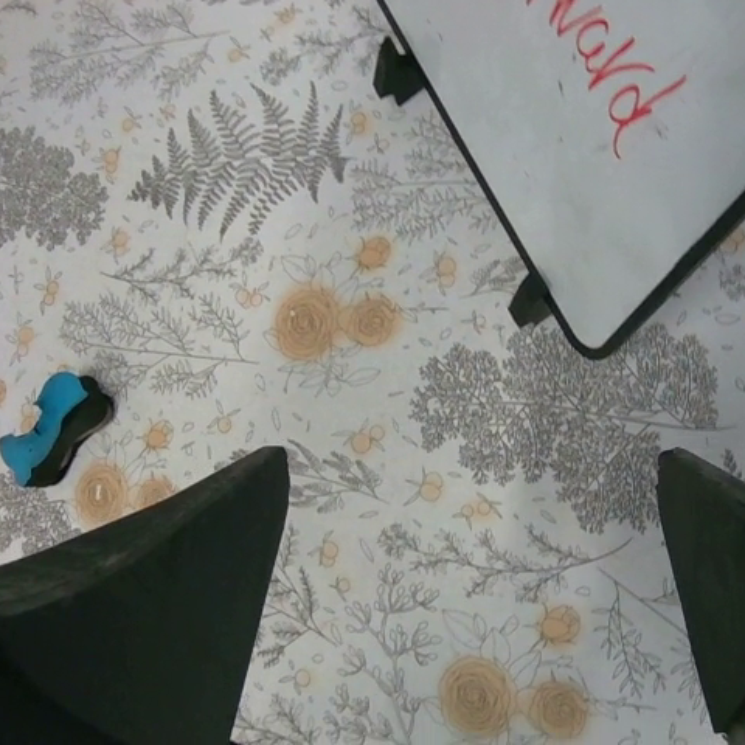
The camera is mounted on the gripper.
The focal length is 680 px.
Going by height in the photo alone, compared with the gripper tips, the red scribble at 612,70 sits higher.
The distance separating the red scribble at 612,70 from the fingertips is 15.9 cm.
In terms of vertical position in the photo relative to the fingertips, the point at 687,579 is further down.
